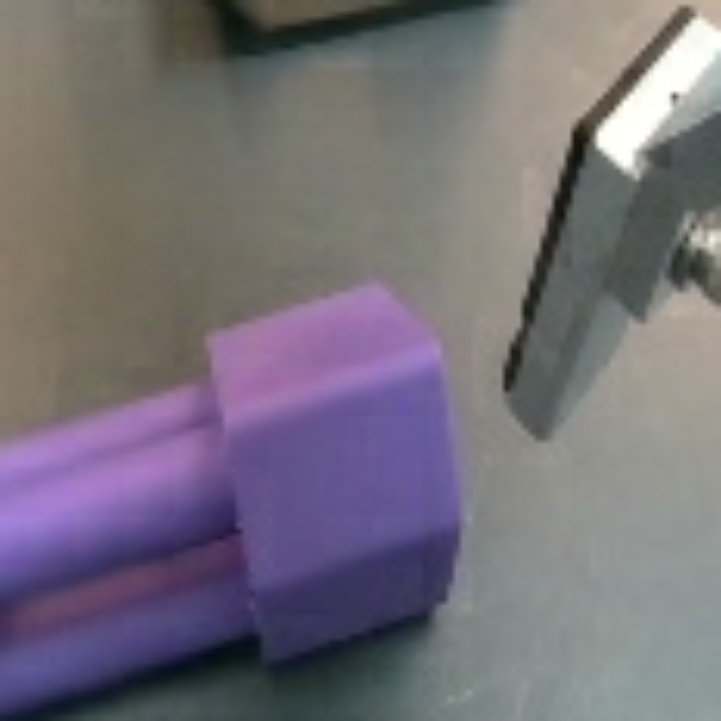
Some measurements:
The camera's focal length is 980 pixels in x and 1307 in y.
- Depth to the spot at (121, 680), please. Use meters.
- 0.206 m
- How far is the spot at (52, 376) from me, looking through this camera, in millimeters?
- 234 mm
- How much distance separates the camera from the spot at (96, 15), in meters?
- 0.283 m
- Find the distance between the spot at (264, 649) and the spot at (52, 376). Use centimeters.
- 8.0 cm
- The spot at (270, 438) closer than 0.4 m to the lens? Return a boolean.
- true
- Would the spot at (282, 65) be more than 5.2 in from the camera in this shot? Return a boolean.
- true
